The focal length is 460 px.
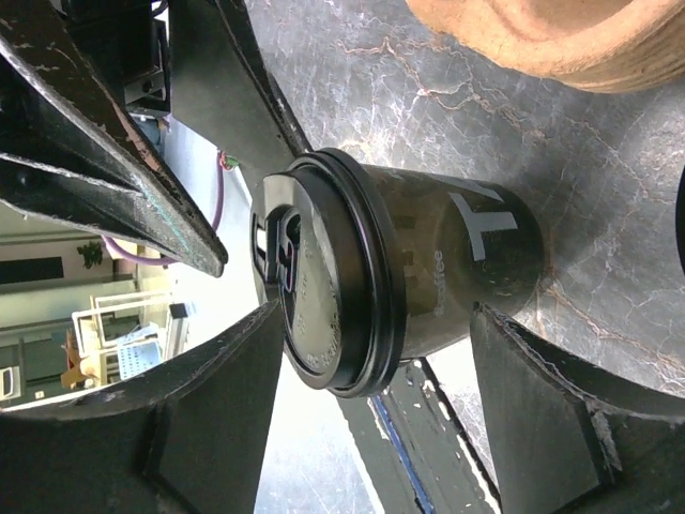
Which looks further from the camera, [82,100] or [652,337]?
[652,337]

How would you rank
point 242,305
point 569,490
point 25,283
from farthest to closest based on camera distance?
point 25,283
point 242,305
point 569,490

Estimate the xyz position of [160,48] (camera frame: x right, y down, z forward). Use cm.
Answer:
(-7.5, -8.6, 19.8)

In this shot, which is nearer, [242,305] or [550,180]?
[550,180]

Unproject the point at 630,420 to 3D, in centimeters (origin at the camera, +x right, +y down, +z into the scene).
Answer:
(3.4, 1.9, 5.2)

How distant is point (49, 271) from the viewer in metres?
5.379

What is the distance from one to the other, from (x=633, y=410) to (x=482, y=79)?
0.192 metres

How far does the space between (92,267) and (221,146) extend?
6.077 meters

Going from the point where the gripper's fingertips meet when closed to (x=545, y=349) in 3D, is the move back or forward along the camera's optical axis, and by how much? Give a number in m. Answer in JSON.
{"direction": "back", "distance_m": 0.052}

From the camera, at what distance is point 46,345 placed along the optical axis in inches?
199.12

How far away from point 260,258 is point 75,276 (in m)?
6.089

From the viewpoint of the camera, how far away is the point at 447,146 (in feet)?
0.799

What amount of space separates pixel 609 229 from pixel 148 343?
3.624 meters

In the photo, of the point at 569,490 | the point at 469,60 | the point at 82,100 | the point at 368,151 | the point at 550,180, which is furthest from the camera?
the point at 368,151

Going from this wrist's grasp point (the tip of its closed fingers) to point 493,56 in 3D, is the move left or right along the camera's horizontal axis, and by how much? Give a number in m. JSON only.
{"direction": "right", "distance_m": 0.028}

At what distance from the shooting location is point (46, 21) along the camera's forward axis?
0.131m

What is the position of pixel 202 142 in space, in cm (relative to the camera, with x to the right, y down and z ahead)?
(-18.5, -15.3, 63.6)

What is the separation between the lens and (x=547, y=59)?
10.4 cm

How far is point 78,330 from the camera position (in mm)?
4355

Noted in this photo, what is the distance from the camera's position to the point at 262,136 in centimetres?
19.9

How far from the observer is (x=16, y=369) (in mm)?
4850

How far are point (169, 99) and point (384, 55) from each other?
135 millimetres

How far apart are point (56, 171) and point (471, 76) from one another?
0.593 ft

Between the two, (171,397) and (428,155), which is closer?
(171,397)

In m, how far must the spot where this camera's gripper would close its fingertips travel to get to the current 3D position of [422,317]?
0.015

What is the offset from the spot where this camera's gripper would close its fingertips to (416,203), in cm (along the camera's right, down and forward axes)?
(1.3, -3.5, 0.1)

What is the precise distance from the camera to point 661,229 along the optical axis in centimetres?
15.4
